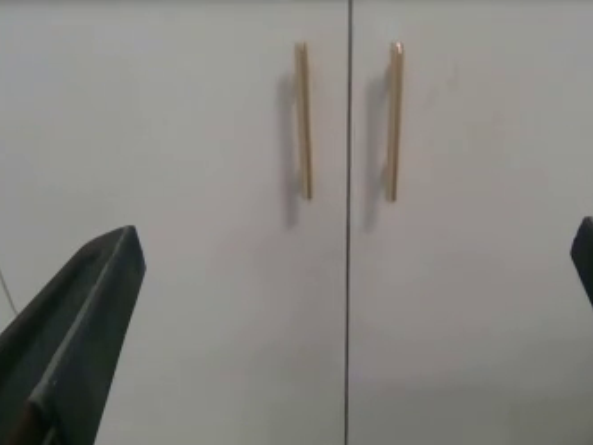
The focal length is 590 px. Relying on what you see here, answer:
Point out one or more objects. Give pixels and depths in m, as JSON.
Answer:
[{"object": "cupboard doors", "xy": [195, 261], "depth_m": 0.639}]

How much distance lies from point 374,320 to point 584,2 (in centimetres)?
37.8

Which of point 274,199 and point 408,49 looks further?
point 274,199

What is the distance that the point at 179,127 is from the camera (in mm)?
563

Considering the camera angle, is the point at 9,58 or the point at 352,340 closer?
the point at 9,58

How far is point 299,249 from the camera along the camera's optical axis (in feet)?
2.044

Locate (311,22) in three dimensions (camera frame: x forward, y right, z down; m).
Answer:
(0.506, 0.014, -0.168)

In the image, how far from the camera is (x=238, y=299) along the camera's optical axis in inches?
26.12

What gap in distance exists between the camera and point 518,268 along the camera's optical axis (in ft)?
2.021

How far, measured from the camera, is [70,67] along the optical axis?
1.776ft

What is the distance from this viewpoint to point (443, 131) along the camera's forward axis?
21.47 inches

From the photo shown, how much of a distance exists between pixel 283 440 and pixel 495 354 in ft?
1.025

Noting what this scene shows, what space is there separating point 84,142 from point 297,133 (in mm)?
207

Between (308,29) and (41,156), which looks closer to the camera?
(308,29)

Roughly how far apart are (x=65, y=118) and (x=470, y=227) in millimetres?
412

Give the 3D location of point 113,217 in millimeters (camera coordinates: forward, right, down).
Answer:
(618, -190, -5)

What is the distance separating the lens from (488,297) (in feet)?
2.094

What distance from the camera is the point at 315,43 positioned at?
51.5 centimetres
